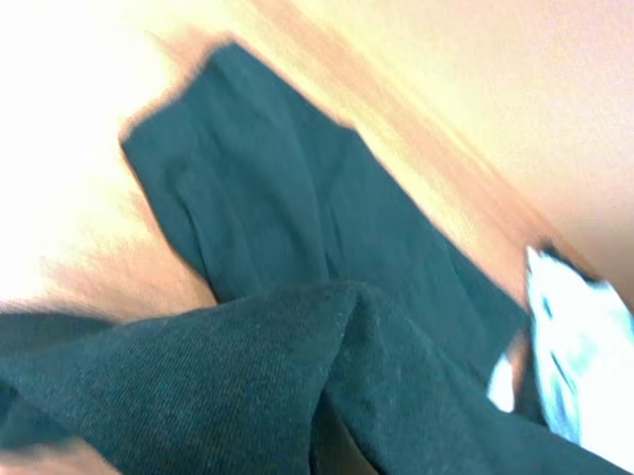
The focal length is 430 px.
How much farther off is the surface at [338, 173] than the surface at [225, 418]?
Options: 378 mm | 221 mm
378 mm
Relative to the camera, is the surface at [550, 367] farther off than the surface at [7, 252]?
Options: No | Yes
Yes
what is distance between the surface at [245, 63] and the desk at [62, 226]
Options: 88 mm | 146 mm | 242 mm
242 mm
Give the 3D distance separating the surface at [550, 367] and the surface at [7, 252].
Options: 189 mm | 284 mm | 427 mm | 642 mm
642 mm
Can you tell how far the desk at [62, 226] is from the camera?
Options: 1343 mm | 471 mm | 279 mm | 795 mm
279 mm
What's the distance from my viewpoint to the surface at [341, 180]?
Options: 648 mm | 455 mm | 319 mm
455 mm
